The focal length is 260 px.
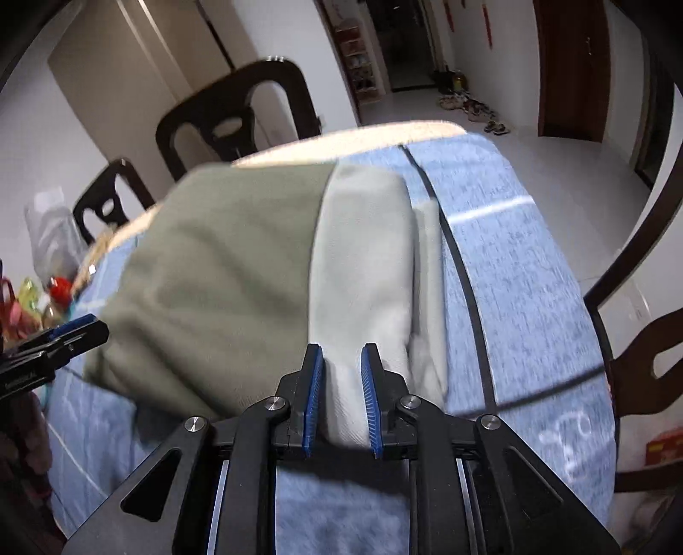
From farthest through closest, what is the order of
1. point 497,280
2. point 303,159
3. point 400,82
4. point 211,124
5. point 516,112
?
point 400,82, point 516,112, point 211,124, point 303,159, point 497,280

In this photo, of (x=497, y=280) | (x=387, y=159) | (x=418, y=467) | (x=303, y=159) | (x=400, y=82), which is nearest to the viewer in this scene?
(x=418, y=467)

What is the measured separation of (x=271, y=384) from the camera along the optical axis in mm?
122

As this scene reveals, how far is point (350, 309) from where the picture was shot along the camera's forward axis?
143 mm

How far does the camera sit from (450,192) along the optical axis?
0.734 ft

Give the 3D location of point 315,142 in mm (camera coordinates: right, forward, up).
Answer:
(-39, 379, 231)

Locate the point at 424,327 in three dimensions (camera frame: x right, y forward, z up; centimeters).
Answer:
(5.2, 15.6, -2.6)

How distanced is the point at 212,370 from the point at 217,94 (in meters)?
0.552

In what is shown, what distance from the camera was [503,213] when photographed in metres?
0.193

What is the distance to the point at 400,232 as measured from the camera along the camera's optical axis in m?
0.169

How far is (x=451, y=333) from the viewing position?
0.545ft

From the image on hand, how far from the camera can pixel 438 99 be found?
2.082m

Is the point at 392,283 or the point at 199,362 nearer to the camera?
the point at 199,362

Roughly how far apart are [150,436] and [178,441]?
0.668ft

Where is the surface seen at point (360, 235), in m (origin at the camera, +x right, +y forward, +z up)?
(0.014, 0.167, 0.032)

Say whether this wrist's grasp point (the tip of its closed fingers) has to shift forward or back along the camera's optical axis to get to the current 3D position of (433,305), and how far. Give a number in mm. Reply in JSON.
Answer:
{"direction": "forward", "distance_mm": 35}

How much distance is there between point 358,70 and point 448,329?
296.2 cm

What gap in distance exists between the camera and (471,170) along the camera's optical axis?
0.227m

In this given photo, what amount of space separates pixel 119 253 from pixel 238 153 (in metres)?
0.356

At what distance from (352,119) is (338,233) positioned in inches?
71.03

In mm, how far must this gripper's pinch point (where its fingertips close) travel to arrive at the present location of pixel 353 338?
11

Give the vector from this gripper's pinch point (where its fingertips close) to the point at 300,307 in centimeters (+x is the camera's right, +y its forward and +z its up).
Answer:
(-2.4, 2.1, 2.3)

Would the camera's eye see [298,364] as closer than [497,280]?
Yes

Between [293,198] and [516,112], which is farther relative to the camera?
[516,112]

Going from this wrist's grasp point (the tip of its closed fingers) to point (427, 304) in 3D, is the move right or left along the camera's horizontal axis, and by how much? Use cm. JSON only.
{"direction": "right", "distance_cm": 5.6}

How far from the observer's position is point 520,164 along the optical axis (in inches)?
50.50

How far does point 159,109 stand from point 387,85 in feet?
8.817
